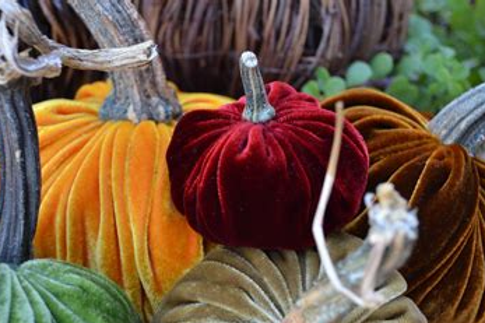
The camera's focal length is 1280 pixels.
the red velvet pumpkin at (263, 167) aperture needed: 88 mm
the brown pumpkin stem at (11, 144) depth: 563 mm
